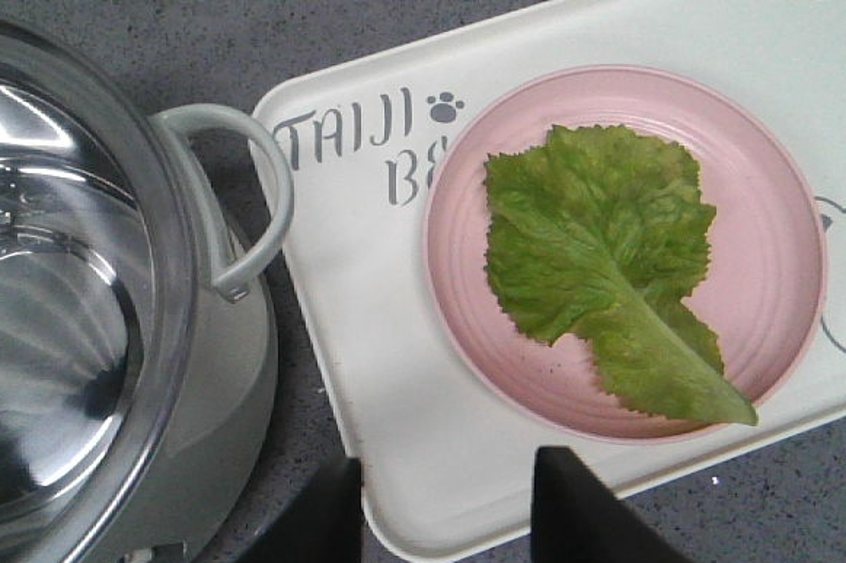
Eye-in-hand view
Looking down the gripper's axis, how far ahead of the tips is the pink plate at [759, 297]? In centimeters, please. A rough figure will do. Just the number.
25

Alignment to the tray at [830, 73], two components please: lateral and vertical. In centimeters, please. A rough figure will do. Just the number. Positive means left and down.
(-22, -5)

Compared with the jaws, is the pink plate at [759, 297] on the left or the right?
right

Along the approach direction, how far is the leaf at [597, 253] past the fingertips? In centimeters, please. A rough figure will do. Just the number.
24

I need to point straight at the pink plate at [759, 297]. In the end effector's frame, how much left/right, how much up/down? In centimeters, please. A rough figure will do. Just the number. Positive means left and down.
(-17, 5)

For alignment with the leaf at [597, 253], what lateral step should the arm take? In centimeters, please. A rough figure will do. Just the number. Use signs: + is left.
-8

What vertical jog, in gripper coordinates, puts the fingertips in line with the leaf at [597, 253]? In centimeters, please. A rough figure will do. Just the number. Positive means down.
3

